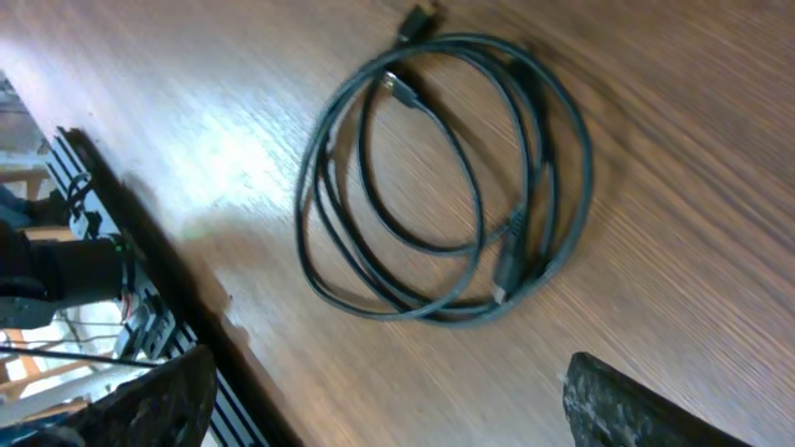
Is the dark rack seen at 157,325 leftward or rightward of the gripper?
[a] right [b] left

b

Would the hand remain short of the coil seen at 306,212 following a 15 centimeters forward move along its axis?
[a] No [b] Yes

b

How far ahead of the fingertips, along the gripper's axis, is the dark rack seen at 157,325?
[a] 23.2 centimeters [b] 10.6 centimeters [c] 50.6 centimeters [d] 4.9 centimeters

a

